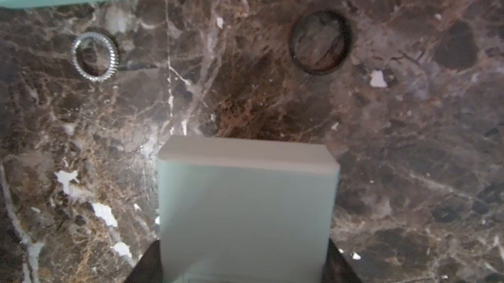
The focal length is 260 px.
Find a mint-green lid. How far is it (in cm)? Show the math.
Pixel: (246, 194)
Edge pixels: (159, 232), (330, 232)
Span in the image = 330 − 159 = 171 px
Real span ≈ 5.0 cm
Depth = focal length × real span ÷ span in the image = 260 × 5.0 ÷ 171 = 7.6 cm
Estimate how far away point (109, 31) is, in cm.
10.9
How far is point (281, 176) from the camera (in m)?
0.072
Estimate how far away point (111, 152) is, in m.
0.121
